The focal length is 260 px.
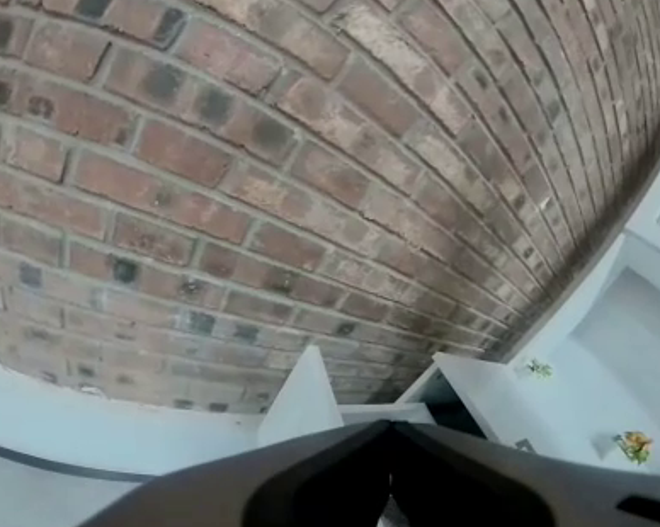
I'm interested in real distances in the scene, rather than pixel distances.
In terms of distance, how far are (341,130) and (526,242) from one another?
0.521 metres

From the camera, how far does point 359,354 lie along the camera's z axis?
1.851ft

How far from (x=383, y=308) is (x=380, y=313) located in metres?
0.014

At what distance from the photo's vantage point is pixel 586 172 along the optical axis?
44.7cm

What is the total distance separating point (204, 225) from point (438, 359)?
43.4cm

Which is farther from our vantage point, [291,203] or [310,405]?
[291,203]

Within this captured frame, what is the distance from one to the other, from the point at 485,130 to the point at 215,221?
0.427 m

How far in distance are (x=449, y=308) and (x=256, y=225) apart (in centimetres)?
47.0

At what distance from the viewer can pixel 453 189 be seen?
0.400m

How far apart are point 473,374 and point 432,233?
0.298 metres

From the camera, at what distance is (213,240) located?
35.1cm

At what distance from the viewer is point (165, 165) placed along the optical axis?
0.946 feet

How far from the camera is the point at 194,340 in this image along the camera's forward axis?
0.425 metres

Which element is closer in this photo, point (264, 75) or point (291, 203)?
point (264, 75)

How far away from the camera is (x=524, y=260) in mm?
559

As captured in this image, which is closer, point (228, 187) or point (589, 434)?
point (228, 187)

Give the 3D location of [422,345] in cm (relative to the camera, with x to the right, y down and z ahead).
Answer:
(24.0, 21.7, 62.1)

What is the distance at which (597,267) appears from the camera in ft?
1.494

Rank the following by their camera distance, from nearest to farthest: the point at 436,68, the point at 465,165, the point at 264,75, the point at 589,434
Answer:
1. the point at 264,75
2. the point at 436,68
3. the point at 465,165
4. the point at 589,434

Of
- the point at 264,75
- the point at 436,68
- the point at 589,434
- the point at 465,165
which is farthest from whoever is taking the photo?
the point at 589,434

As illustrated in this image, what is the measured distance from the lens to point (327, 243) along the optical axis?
0.399 meters

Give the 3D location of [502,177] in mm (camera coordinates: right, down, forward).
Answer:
(313, -172, 408)

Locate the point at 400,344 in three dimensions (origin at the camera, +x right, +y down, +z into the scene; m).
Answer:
(0.168, 0.196, 0.586)
